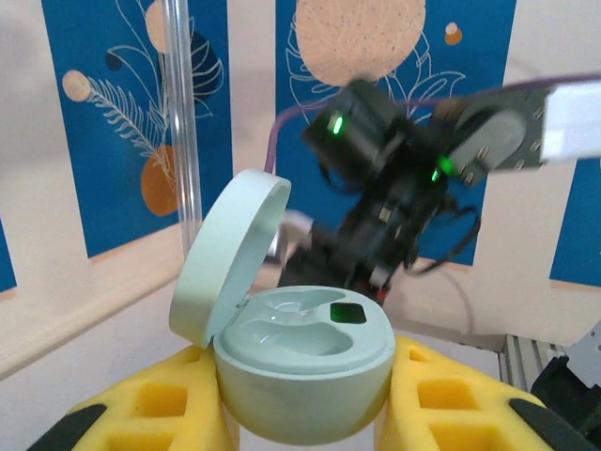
Compute the depth of pixel <393, 87> in camera coordinates.
Answer: 66.5 centimeters
how far apart pixel <56, 250> and the pale green charging case @ <306, 370>
Answer: 71.0 centimeters
Looking at this photo, is the pale green charging case @ <306, 370> or pixel <56, 250> farther from where the picture was taken?
Answer: Pixel <56, 250>
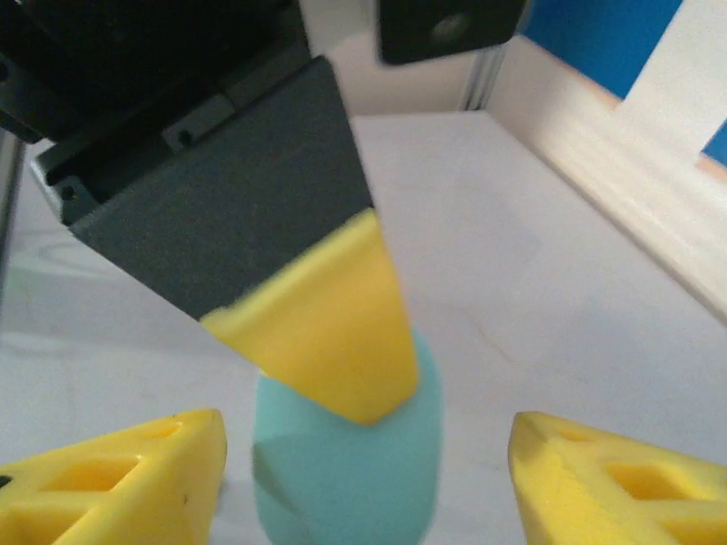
Compute the depth of the blue case @ <342, 483> in camera coordinates.
Answer: 8.6 centimeters
how far apart the blue case @ <342, 483> and pixel <343, 395>
Answer: 1.9 centimeters
Looking at this photo, is pixel <399, 221> or pixel <361, 186> farther from where the picture was taken?
Answer: Pixel <399, 221>
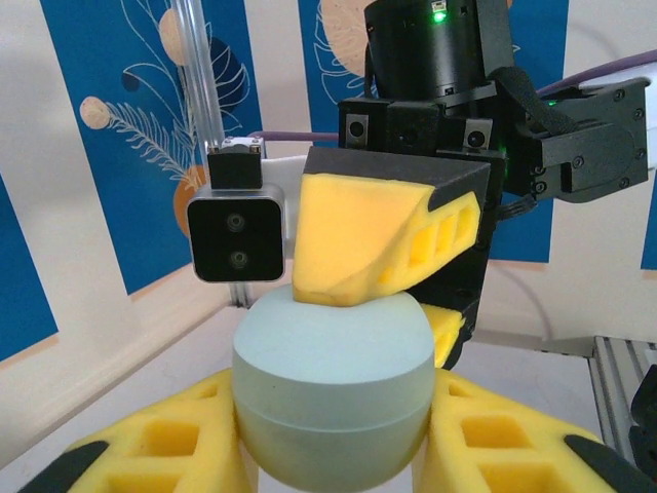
Compute the depth of the case @ <329, 380> in camera coordinates.
Answer: 6.3 centimeters
how far apart pixel <425, 441> and the case @ <329, 380>
Answer: 2.4 centimeters
Looking at this photo, is pixel <425, 441> or pixel <455, 206> farther from where the picture was taken?
Answer: Pixel <455, 206>
